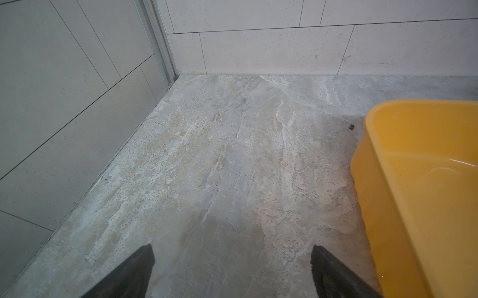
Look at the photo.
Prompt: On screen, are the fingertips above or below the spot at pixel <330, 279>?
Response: above

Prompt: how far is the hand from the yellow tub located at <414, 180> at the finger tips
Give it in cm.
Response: 21

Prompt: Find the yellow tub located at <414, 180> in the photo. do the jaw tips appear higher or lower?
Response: lower

